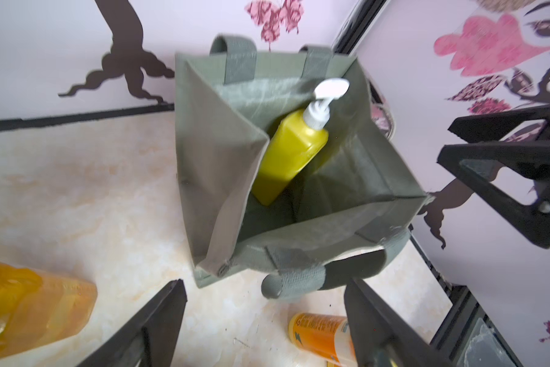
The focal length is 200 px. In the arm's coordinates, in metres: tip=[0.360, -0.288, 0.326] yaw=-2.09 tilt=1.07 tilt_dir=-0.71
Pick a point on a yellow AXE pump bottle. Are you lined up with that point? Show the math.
Yellow AXE pump bottle: at (289, 156)
Spot straight below the gripper: (201, 309)
Offset right in the picture ≈ 0.090 m
Offset up in the picture ≈ 0.194 m
Picture right, in the arm's axes = (cos(yaw), sin(yaw)) = (cos(-2.09), sin(-2.09)) = (-0.496, -0.868)
Picture up, in the arm's axes = (-sin(yaw), cos(yaw)) = (0.868, -0.496)
Move = offset right × picture right + offset up × picture up = 0.090 × (-0.496, -0.868) + 0.194 × (0.868, -0.496) = (0.124, -0.174) m
Goal = tip + move = (0.360, -0.288) + (0.124, -0.174) = (0.484, -0.462) m
Length of the move = √(0.124² + (-0.174)²) = 0.214 m
Lined up (within 0.02 m)? 0.214 ≥ 0.02, so no
